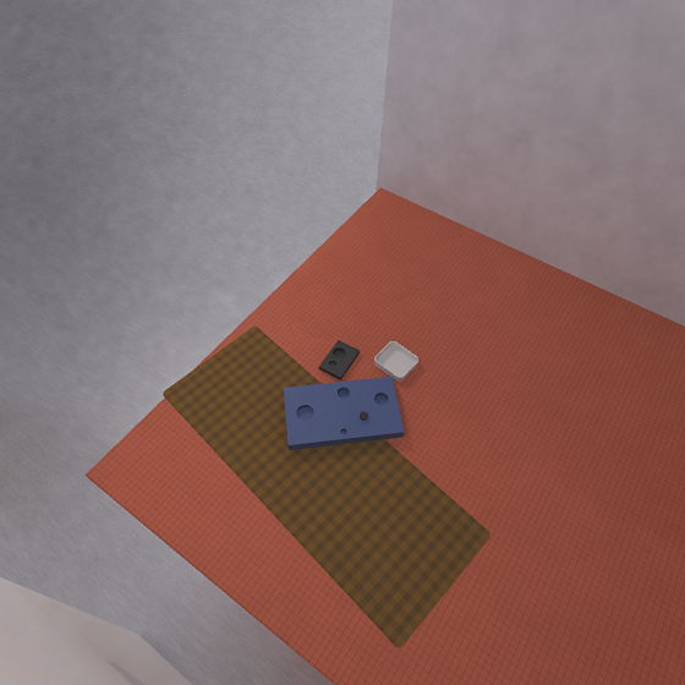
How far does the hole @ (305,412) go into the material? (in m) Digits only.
0.009
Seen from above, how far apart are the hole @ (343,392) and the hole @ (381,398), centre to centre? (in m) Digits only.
0.067
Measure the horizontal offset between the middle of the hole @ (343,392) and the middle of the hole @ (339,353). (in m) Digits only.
0.091
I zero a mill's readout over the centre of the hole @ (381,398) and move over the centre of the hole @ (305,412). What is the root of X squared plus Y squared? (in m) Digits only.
0.134
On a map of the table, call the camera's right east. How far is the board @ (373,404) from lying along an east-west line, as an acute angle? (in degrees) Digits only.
8
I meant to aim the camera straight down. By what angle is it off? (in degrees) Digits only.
35
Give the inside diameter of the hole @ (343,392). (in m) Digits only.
0.022
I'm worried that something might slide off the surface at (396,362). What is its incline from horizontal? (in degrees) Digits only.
0
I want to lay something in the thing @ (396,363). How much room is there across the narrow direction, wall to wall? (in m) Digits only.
0.056
